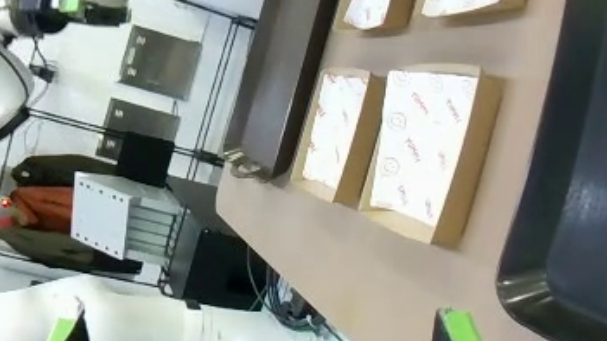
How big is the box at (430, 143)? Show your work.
Real size ~ 15.3 cm
Endpoints: (409, 236), (449, 64)
Size in the image = sqrt((449 - 409)**2 + (236 - 64)**2) = 177 px
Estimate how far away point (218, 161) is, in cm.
443.4
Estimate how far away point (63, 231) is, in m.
3.765
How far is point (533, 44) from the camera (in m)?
0.446
